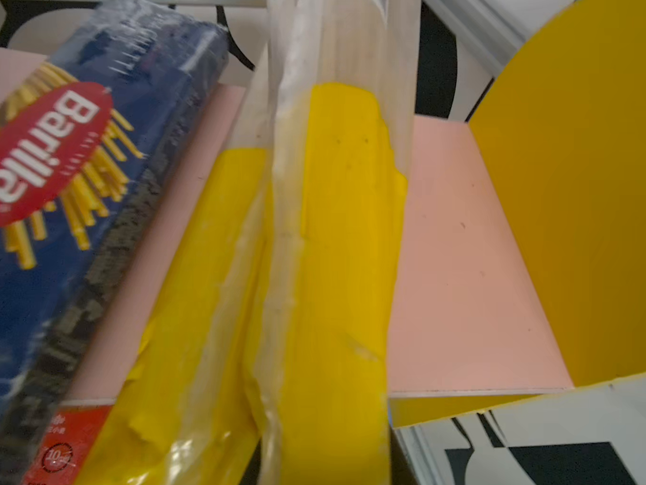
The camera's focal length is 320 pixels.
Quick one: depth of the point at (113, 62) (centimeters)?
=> Approx. 17.2 cm.
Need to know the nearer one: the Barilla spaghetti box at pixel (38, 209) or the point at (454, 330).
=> The Barilla spaghetti box at pixel (38, 209).
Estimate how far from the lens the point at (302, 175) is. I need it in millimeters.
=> Approx. 78 mm.
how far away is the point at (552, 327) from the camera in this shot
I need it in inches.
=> Approx. 7.2 in.
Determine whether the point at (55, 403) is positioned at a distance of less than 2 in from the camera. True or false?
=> False.
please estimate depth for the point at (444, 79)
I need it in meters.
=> Approx. 0.389 m.
